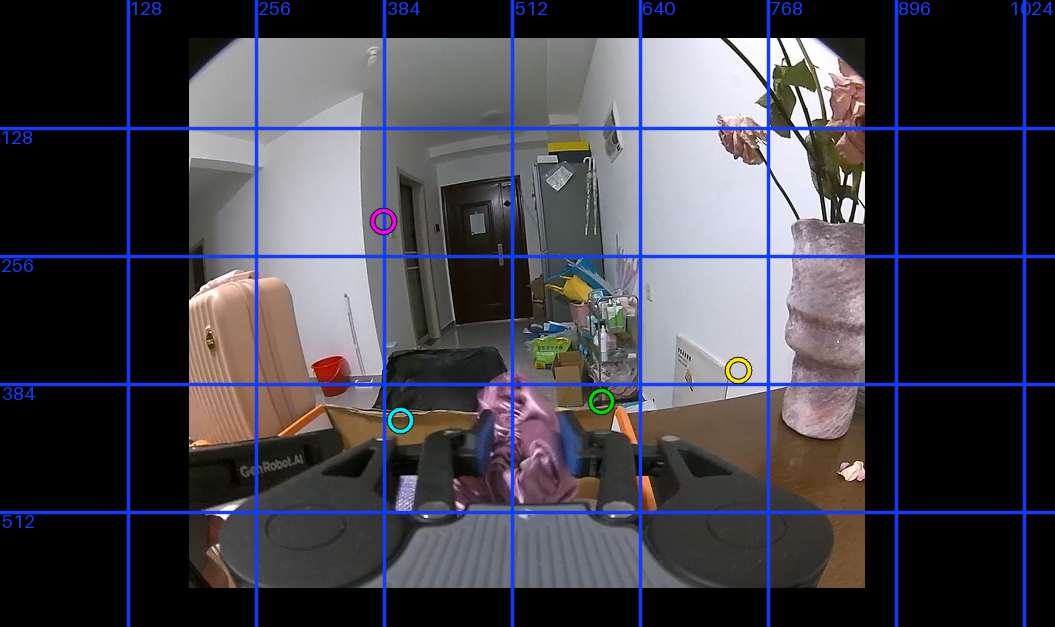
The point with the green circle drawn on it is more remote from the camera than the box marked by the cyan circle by 1.577 m.
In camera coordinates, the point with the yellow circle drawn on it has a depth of 0.763 m.
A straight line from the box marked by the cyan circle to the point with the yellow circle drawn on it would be 0.873 m long.
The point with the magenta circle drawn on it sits 2.569 m from the camera.
